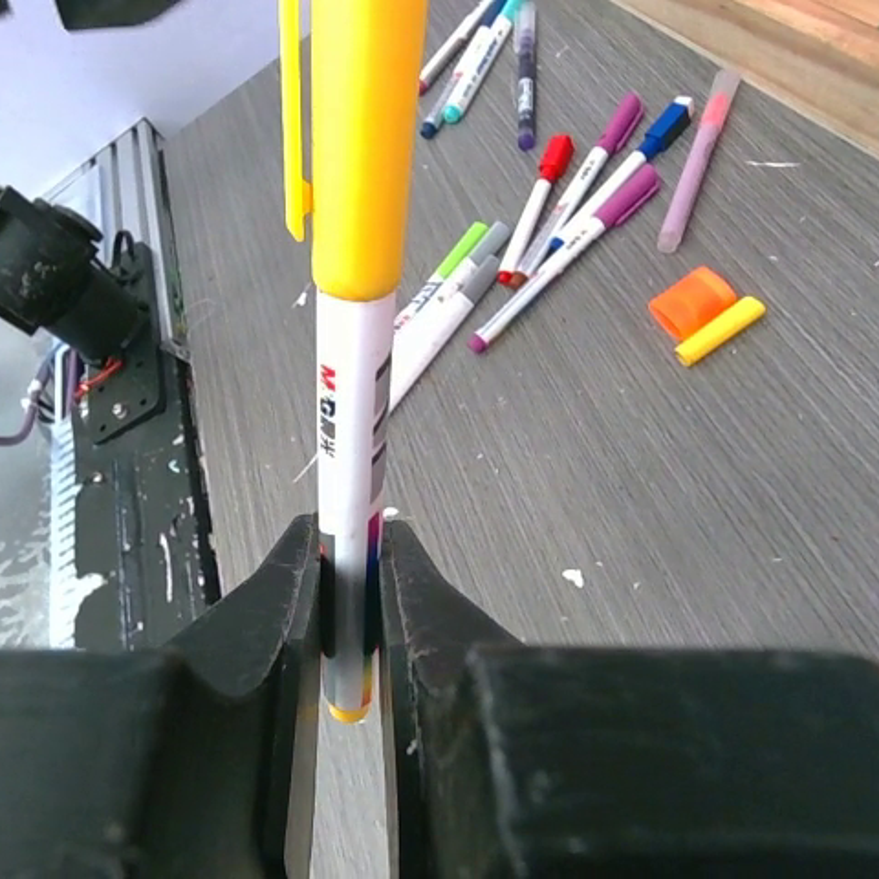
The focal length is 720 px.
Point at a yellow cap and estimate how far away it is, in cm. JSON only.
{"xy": [748, 310], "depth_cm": 33.1}
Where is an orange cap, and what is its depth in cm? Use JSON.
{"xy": [698, 297], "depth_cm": 34.4}
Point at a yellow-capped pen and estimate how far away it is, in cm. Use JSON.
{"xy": [365, 41], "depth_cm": 6.7}
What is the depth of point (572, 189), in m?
0.42
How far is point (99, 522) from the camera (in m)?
0.50
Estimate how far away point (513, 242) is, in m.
0.42
